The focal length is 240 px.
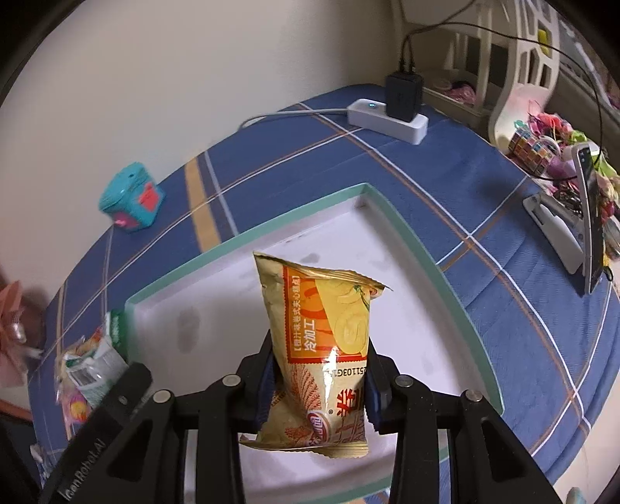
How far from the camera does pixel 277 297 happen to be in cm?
9.1

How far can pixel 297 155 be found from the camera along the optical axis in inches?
11.68

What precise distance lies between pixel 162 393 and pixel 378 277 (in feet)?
0.587

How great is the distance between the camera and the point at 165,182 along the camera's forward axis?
35.5cm

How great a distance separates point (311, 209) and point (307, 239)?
0.030 meters

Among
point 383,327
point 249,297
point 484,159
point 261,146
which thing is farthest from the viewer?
point 261,146

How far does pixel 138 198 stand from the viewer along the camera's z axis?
10.45 inches

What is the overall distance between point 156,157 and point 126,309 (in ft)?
0.934

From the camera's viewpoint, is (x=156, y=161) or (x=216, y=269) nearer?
(x=216, y=269)

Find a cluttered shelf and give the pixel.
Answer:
[543, 140]

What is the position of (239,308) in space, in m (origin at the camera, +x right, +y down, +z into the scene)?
(-0.069, 0.033, 0.212)

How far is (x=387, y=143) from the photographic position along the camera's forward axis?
28.2cm

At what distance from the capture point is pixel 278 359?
0.088 meters

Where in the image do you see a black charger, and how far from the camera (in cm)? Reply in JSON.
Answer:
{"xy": [391, 113], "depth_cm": 25.8}

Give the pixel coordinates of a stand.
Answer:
(557, 234)

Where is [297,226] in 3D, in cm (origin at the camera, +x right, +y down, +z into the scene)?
(-1.7, -4.4, 22.8)

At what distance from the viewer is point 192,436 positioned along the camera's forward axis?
0.162 m

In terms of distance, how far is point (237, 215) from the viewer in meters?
0.264

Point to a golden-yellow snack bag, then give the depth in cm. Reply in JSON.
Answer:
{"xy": [329, 337], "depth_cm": 8.6}

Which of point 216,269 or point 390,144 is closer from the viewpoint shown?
point 216,269

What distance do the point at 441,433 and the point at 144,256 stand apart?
394 millimetres

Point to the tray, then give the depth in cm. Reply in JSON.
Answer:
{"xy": [248, 240], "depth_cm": 22.1}
